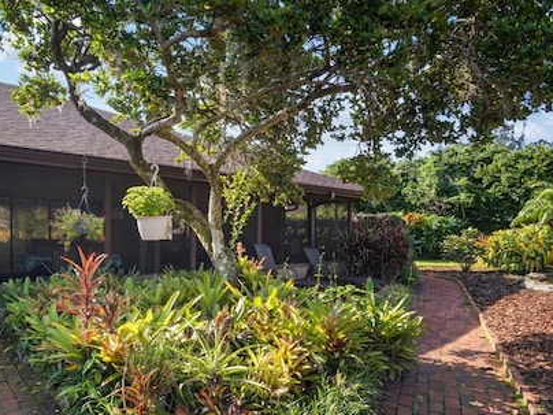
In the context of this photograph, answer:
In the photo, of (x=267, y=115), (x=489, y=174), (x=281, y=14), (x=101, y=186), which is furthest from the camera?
(x=489, y=174)

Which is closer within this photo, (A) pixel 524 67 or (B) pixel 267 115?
(A) pixel 524 67

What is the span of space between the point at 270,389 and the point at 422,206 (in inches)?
665

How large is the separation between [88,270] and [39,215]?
5.62m

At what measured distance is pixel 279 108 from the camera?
6.31m

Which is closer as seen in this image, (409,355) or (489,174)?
(409,355)

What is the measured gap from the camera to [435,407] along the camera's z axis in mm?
3781

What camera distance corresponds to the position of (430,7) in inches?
171

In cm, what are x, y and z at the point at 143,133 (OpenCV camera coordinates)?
(-159, -87, 517)

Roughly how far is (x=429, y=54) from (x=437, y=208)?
14805 millimetres

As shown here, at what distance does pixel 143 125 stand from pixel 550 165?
660 inches

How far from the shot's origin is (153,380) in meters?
2.88

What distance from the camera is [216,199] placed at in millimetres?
5551

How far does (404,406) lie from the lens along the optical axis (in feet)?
12.4

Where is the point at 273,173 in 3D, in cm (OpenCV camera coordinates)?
(-6, -48, 633)

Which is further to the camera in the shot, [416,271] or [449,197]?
[449,197]

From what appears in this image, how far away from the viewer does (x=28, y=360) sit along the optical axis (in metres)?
4.08

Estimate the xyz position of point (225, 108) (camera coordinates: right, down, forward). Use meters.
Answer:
(-0.67, -1.26, 5.68)

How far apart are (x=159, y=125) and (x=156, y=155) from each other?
4.52 meters

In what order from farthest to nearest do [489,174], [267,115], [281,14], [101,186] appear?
1. [489,174]
2. [101,186]
3. [267,115]
4. [281,14]

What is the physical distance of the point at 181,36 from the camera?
4548mm

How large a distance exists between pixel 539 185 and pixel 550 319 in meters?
11.4

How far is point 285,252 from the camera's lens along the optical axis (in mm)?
12343
